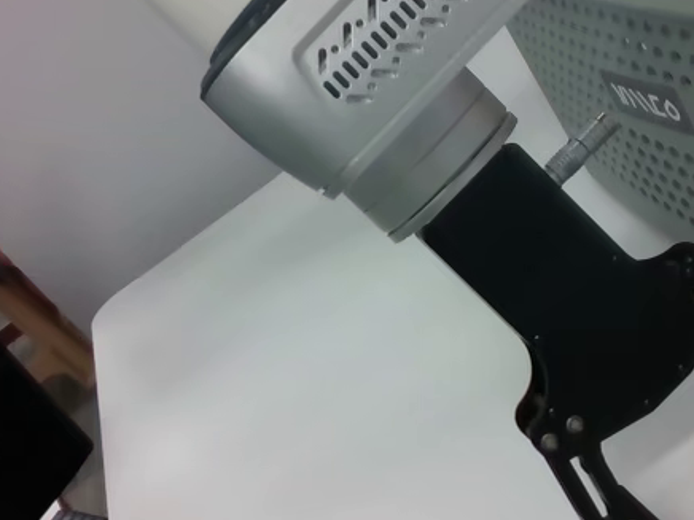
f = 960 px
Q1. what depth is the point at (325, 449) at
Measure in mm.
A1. 488

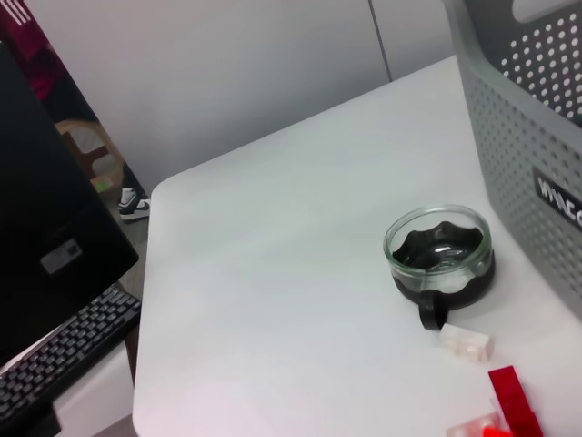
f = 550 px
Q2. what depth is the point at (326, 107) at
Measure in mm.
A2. 777

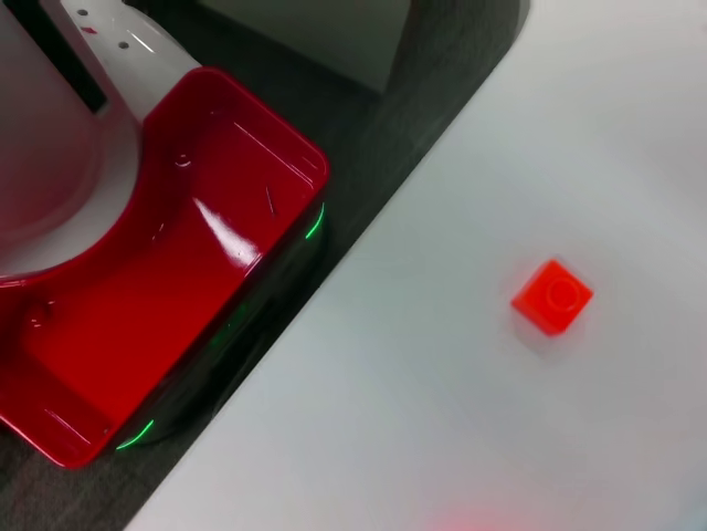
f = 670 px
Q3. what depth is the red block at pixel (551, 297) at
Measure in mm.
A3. 188

